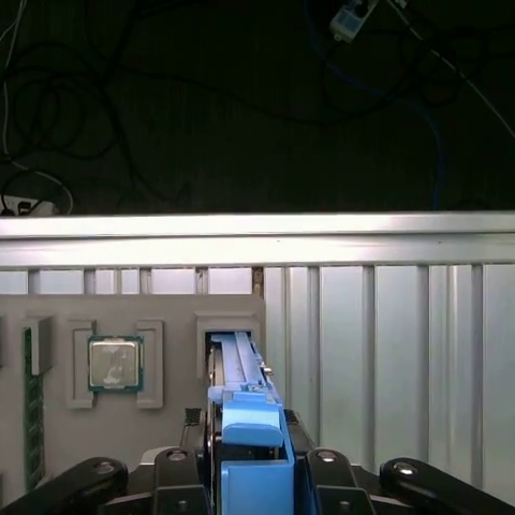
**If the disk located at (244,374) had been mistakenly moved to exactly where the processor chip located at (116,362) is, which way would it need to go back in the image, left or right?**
Right

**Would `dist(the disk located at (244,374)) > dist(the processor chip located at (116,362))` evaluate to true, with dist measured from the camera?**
No

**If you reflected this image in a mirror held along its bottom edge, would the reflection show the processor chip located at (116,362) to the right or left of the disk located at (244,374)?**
Left

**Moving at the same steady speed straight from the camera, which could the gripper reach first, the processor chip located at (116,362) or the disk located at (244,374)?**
The disk

